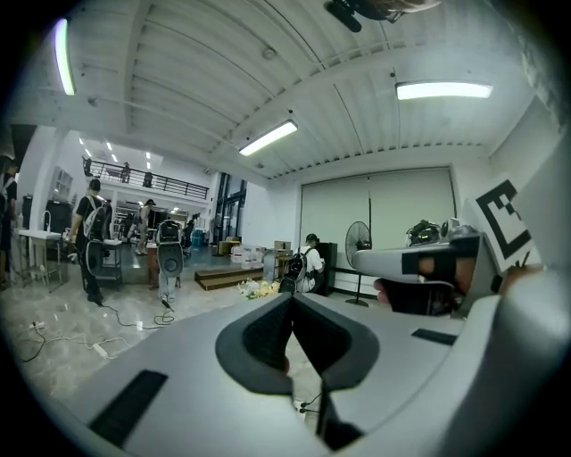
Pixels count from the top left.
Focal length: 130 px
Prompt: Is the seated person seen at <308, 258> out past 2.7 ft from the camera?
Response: Yep

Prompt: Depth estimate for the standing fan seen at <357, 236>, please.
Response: It's about 6.8 ft away.

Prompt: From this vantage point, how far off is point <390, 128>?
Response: 5.1 ft.

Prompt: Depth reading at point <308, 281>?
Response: Roughly 6.3 ft from the viewpoint.

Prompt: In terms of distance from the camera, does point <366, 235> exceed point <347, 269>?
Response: Nope

